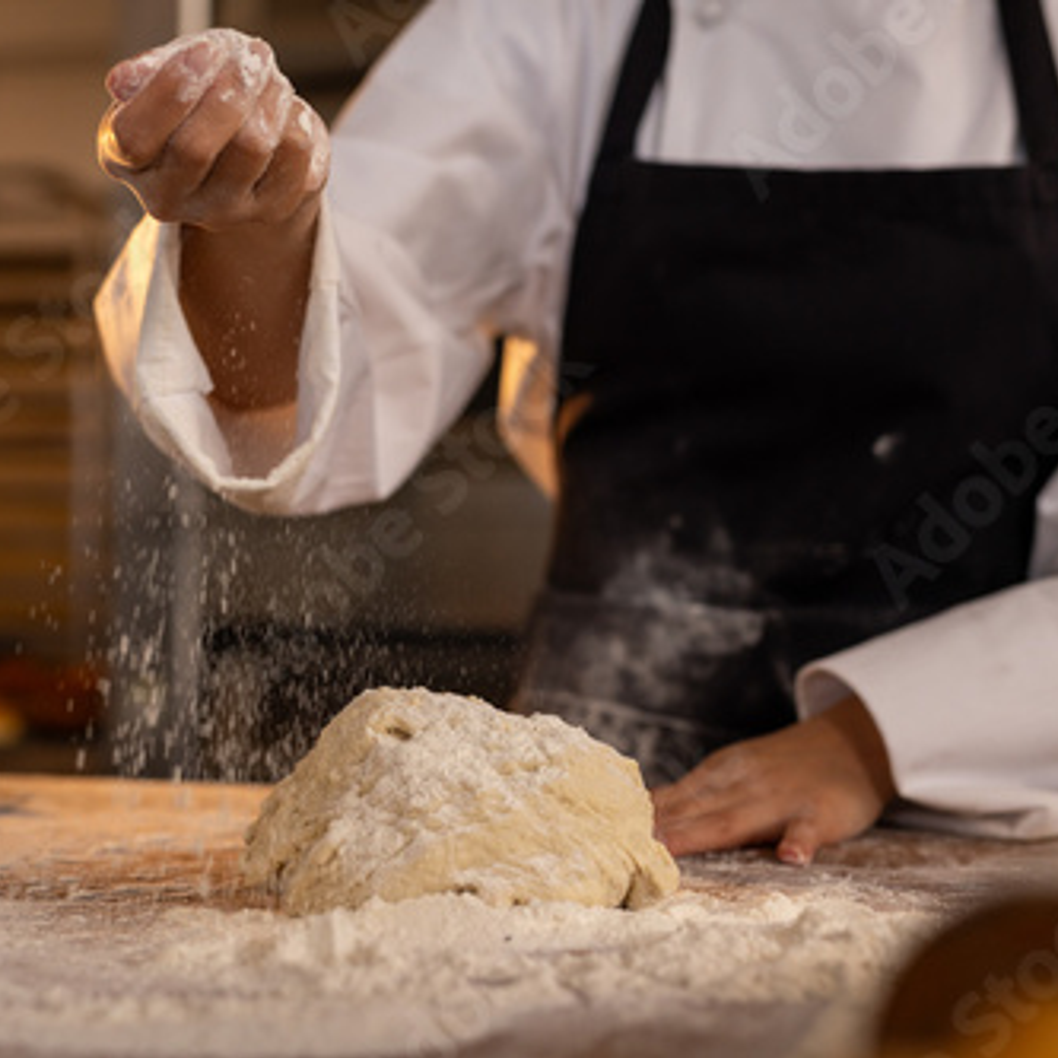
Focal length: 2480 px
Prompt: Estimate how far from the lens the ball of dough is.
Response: 129 centimetres

